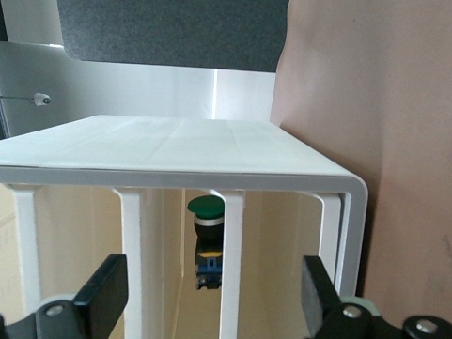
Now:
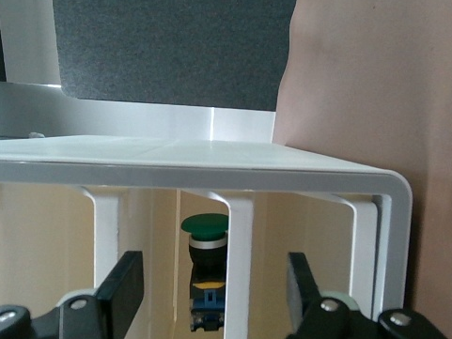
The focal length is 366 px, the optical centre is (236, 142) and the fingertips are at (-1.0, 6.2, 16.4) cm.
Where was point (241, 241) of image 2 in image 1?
[234, 227]
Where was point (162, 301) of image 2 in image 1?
[172, 263]
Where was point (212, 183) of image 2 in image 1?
[211, 184]
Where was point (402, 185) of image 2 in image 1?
[360, 185]
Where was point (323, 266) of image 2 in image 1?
[300, 243]
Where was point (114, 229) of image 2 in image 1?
[137, 218]
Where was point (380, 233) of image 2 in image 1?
[342, 221]
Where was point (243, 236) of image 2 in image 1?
[236, 223]
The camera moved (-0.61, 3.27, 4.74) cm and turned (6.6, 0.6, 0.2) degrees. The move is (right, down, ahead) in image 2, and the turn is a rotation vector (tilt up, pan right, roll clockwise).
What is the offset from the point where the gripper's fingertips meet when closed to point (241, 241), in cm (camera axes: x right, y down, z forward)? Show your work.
Match in image 1: (234, 227)
Lens distortion: small
Corrected for the turn = (234, 227) rotated by (-6.6, -0.6, -0.2) degrees = (230, 273)
Parallax in y = 273 - 241 = 32 px
Pixels from centre = 273 - 142 = 131 px
Depth = (focal length · move down - pixels from centre · move ahead) / parallax = (366 · 3.27 - 131 · 4.74) / 32 = (1196.82 - 620.94) / 32 = 575.88 / 32 = 18.0 cm
Right of the camera = (x - centre x) · depth / focal length = (241 - 236) · 18.0 / 366 = 0.2 cm
Down from the camera = (y - centre y) · depth / focal length = (241 - 142) · 18.0 / 366 = 4.9 cm
From the fingertips = (right, down, depth) - fingertips = (0.2, 4.9, 18.0) - (-1.0, 6.2, 16.4) = (1.2, -1.3, 1.6) cm
Between the fingers? no
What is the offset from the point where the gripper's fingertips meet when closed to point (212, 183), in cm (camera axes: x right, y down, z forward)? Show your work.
Match in image 1: (211, 184)
Lens distortion: small
Corrected for the turn = (211, 184) rotated by (-6.6, -0.6, -0.2) degrees = (207, 228)
Parallax in y = 228 - 183 = 45 px
Pixels from centre = 228 - 142 = 86 px
Depth = (focal length · move down - pixels from centre · move ahead) / parallax = (366 · 3.27 - 86 · 4.74) / 45 = (1196.82 - 407.64) / 45 = 789.18 / 45 = 17.5 cm
Right of the camera = (x - centre x) · depth / focal length = (212 - 236) · 17.5 / 366 = -1.1 cm
Down from the camera = (y - centre y) · depth / focal length = (183 - 142) · 17.5 / 366 = 2.0 cm
From the fingertips = (right, down, depth) - fingertips = (-1.1, 2.0, 17.5) - (-1.0, 6.2, 16.4) = (-0.1, -4.2, 1.1) cm
Between the fingers? no
